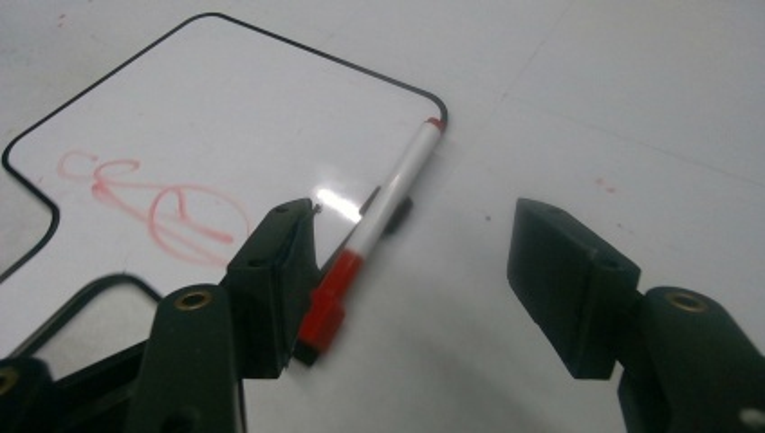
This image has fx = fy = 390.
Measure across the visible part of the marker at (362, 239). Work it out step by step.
True size: about 12.2 cm
Edge pixels: (300, 358), (425, 120)
Size in pixels = sqrt((425 - 300)^2 + (358 - 120)^2) = 269 px
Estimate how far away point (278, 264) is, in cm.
7.7
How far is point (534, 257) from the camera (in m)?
0.094
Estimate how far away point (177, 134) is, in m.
0.212
